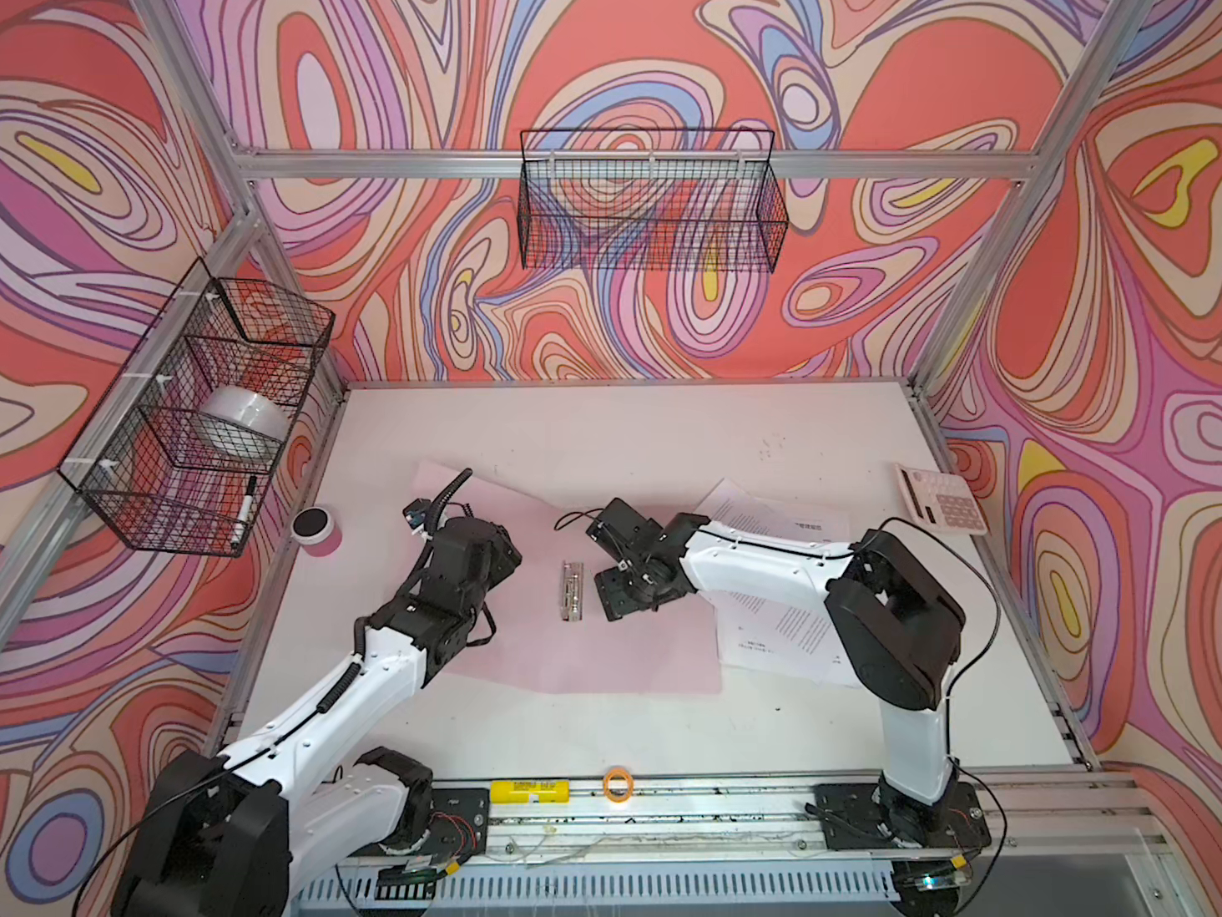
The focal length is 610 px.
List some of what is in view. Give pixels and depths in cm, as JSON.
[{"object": "white tape roll", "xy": [244, 409], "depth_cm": 73.4}, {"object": "pink tape roll", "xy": [311, 526], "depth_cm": 95.7}, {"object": "orange ring", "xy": [623, 773], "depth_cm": 77.5}]
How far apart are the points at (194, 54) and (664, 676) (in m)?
1.050
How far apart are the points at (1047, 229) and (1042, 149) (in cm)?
11.7
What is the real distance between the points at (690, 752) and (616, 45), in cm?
95.9
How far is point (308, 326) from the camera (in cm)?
89.2
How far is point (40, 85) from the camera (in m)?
0.625
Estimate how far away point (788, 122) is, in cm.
91.4
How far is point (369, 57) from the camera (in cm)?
83.4
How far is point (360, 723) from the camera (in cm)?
51.1
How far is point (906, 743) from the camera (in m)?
0.592
